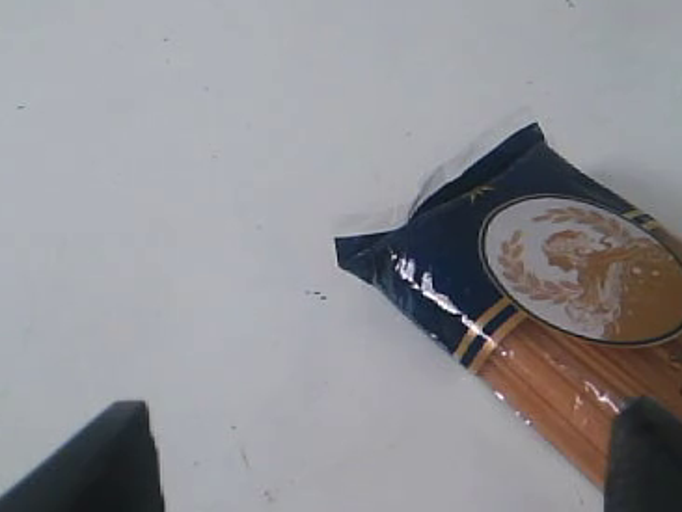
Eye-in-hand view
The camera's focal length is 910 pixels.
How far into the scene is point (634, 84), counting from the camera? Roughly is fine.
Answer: 15 inches.
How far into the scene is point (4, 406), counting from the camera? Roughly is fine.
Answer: 12 inches.
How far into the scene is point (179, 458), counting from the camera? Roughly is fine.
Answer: 11 inches.
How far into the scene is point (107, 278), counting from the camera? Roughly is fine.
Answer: 14 inches.
